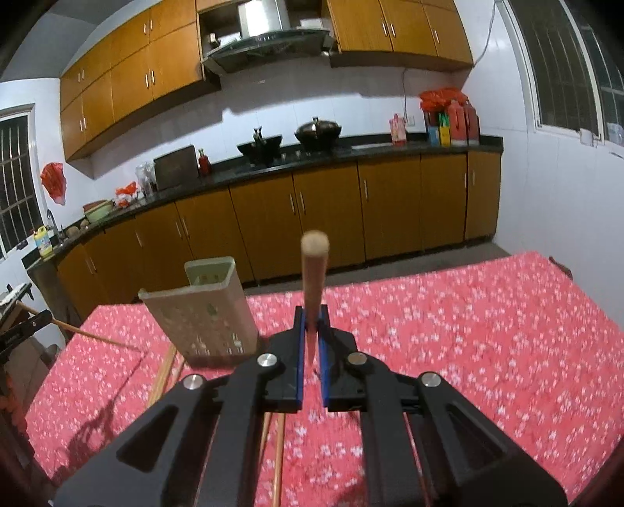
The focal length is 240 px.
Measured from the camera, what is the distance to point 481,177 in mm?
1316

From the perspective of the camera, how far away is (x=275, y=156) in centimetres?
148.4

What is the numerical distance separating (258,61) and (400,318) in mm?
1865

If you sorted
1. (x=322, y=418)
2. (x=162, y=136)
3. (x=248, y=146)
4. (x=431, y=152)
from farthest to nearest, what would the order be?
1. (x=162, y=136)
2. (x=248, y=146)
3. (x=431, y=152)
4. (x=322, y=418)

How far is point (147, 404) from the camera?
0.236 metres

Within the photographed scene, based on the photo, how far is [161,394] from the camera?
9.97 inches

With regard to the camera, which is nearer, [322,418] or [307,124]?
[322,418]

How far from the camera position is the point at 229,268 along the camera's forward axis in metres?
0.270

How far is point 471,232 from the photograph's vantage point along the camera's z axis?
1511 millimetres

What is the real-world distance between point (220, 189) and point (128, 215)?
0.747 meters

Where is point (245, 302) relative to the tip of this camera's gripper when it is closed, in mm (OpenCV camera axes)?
(-86, 26, 169)

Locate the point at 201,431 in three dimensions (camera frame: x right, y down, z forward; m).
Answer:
(-0.030, 0.049, 0.047)

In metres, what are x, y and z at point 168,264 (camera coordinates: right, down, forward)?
(-1.005, 0.072, 1.480)

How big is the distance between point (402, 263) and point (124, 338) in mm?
1582

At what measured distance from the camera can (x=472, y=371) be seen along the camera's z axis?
8.90 inches

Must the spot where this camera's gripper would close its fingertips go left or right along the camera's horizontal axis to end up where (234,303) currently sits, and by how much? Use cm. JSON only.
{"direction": "left", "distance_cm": 8.9}

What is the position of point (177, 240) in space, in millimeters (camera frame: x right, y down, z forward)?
(-881, -92, 1404)

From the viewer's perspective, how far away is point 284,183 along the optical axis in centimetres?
130.3

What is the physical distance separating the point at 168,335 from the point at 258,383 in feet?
0.967

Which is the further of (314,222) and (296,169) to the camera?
(314,222)

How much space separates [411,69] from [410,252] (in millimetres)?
1559

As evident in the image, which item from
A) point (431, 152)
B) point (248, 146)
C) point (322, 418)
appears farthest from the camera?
point (248, 146)

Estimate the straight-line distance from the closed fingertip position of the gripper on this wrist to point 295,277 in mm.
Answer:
1511

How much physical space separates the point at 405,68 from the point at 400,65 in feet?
0.277

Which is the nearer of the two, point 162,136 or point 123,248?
point 123,248

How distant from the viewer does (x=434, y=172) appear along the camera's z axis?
130.7cm

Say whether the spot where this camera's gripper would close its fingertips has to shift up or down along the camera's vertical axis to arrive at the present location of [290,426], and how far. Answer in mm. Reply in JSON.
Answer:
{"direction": "down", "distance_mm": 156}
